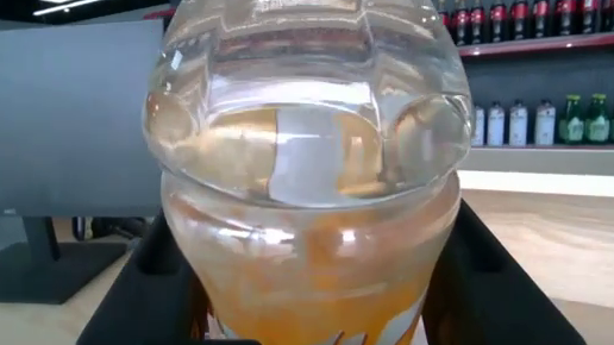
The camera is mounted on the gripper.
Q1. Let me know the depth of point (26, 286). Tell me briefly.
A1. The z-distance from the camera to point (26, 286) is 20.9 in.

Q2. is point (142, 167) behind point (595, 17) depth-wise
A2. No.

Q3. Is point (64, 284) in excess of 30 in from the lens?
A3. No.

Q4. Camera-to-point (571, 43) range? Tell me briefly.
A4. The z-distance from the camera to point (571, 43) is 61.5 in.

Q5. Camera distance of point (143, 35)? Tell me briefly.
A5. The estimated depth of point (143, 35) from the camera is 22.4 in.

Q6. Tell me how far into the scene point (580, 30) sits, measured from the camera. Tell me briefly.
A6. Measured from the camera, point (580, 30) is 62.7 in away.

